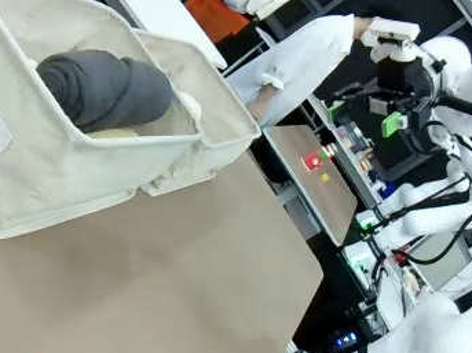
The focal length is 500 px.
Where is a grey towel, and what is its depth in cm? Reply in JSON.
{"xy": [106, 87], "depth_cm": 45.5}
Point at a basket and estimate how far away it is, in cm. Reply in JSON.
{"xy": [10, 106], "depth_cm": 38.5}
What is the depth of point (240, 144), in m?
0.778
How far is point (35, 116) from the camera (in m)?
0.377
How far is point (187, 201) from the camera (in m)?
0.794
